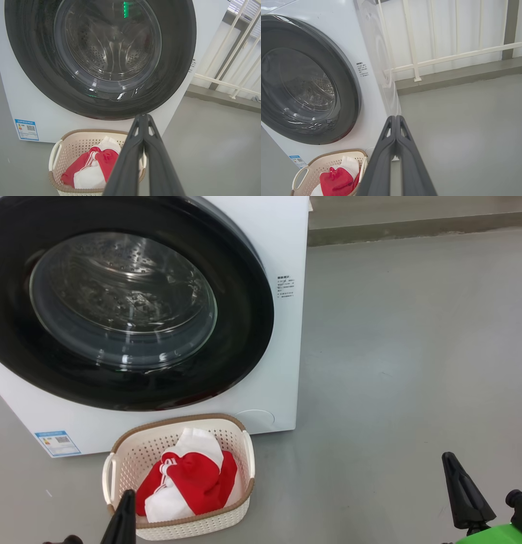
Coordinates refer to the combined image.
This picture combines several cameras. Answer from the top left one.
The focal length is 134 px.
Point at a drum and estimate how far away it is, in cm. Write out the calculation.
Pixel: (109, 52)
Endpoints: (56, 46), (161, 46)
Size in the image = 161 − 56 = 105 px
Actual size ≈ 30.9 cm
Distance = focal length × actual size / size in the image = 134 × 30.9 / 105 = 39.4 cm
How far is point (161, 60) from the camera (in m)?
0.420
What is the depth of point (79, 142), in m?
0.536
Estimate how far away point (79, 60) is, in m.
0.426
